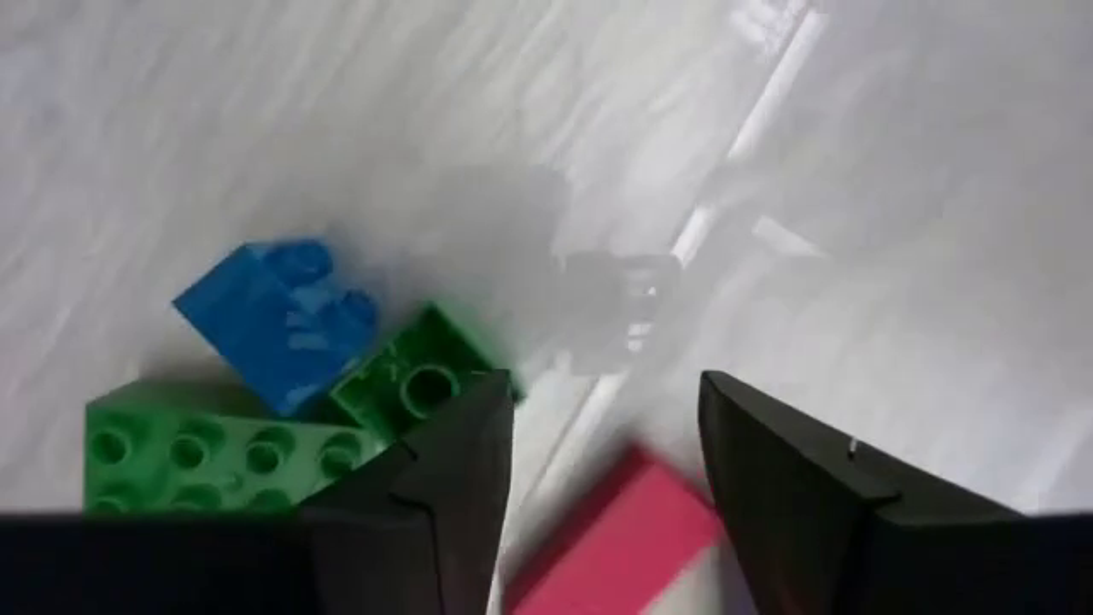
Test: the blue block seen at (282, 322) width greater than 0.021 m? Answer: yes
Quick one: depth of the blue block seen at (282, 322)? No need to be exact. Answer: 0.12 m
